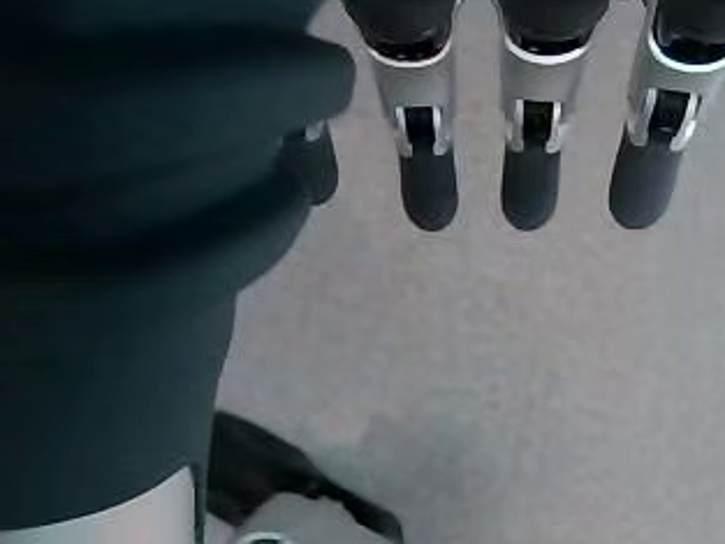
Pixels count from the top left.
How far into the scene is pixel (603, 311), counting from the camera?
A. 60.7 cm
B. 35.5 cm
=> A. 60.7 cm
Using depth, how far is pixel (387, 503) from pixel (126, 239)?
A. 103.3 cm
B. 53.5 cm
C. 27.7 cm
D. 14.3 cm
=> B. 53.5 cm
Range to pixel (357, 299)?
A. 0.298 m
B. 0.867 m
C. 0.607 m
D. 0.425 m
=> C. 0.607 m
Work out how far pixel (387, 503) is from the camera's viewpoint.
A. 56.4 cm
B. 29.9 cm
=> A. 56.4 cm
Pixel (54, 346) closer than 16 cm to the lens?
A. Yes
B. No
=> A. Yes
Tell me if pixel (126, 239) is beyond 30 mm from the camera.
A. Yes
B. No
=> A. Yes
